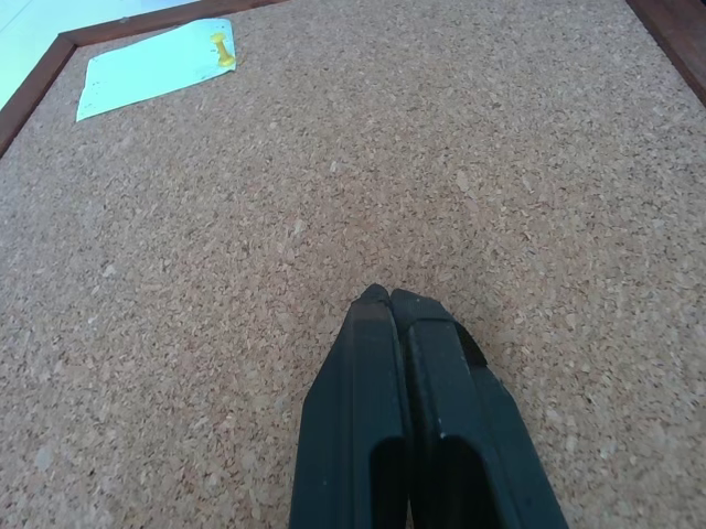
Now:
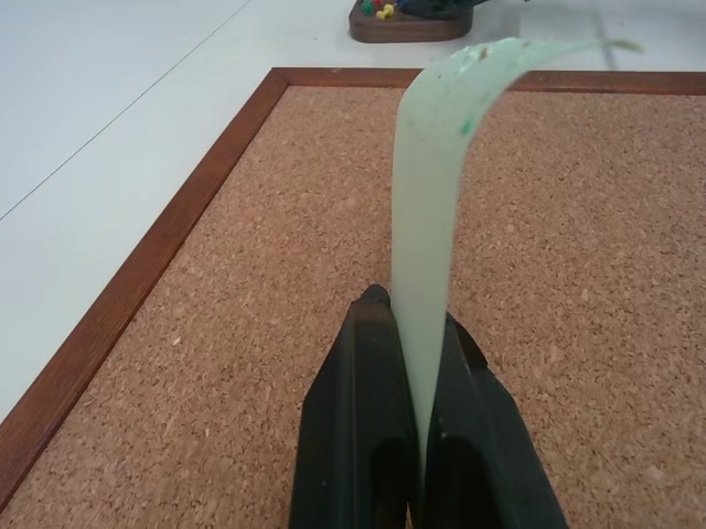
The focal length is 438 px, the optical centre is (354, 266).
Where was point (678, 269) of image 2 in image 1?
[419, 121]
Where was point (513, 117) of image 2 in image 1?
[288, 24]
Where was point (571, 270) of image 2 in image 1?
[323, 147]
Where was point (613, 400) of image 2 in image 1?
[346, 250]
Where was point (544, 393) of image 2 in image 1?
[284, 261]
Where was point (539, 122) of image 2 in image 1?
[312, 23]
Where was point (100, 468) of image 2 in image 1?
out of view
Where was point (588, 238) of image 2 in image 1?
[342, 115]
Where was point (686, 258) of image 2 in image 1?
[427, 110]
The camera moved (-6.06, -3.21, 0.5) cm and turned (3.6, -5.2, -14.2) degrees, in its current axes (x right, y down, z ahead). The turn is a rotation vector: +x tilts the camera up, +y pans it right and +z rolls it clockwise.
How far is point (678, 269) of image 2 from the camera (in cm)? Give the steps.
Match in image 1: (419, 121)
Lens distortion: small
Without the rotation = (419, 121) rotated by (-3.6, 5.2, 14.2) degrees = (489, 173)
Parallax in x = 489 - 678 = -189 px
Pixels from centre = 489 - 354 = 135 px
Depth = (focal length * move right - pixels from centre * move ahead) / parallax = (438 * (-6.06) - 135 * 0.5) / (-189) = (-2654.28 - 67.5) / (-189) = -2721.78 / (-189) = 14.4 cm
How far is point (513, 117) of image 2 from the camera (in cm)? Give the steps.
Match in image 1: (288, 24)
Lens distortion: small
Without the rotation = (288, 24) rotated by (-3.6, 5.2, 14.2) degrees = (385, 56)
Parallax in x = 385 - 513 = -128 px
Pixels from centre = 385 - 354 = 31 px
Depth = (focal length * move right - pixels from centre * move ahead) / parallax = (438 * (-6.06) - 31 * 0.5) / (-128) = (-2654.28 - 15.5) / (-128) = -2669.78 / (-128) = 20.9 cm
